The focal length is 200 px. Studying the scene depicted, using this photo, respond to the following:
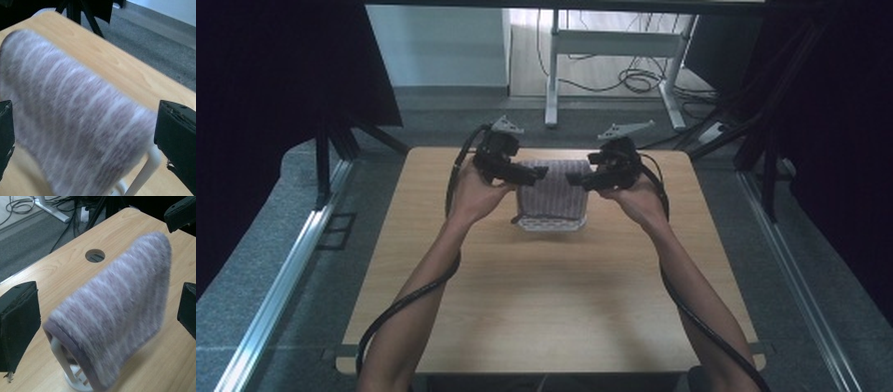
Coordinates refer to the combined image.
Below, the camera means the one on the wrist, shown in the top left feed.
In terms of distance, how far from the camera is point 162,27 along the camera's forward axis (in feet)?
5.411

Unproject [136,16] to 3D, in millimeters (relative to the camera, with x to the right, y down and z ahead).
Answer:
(312, -675, 1748)

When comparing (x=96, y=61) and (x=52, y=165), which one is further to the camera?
(x=96, y=61)

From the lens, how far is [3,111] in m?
0.079

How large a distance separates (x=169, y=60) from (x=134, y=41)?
0.281 m

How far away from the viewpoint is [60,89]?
0.139m

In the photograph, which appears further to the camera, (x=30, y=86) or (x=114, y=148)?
(x=30, y=86)

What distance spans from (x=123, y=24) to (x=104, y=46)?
1.295 m

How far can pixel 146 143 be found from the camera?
0.109 m

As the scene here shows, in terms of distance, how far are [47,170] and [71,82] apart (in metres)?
0.095

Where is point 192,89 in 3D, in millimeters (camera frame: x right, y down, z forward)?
(541, -45, 1270)

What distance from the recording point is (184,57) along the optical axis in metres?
1.447

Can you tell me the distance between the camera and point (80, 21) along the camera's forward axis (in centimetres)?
158.2

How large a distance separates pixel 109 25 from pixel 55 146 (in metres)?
1.621

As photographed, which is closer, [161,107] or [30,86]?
[161,107]

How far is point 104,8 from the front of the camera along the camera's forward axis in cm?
139.4

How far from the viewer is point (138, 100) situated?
38.0 cm
